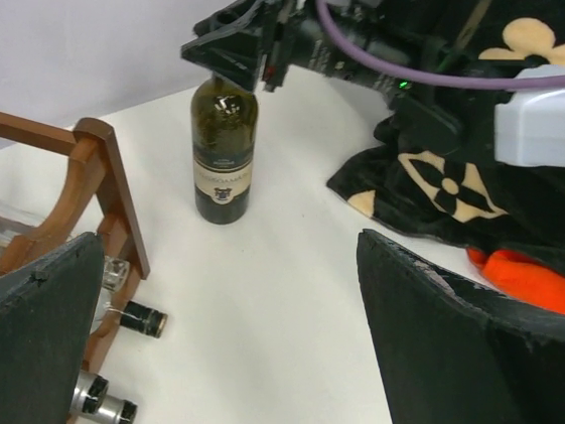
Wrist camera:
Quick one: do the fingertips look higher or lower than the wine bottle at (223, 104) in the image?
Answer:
lower
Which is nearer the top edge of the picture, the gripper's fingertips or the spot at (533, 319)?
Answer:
the gripper's fingertips
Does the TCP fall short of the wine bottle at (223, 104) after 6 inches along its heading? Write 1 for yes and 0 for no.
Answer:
1
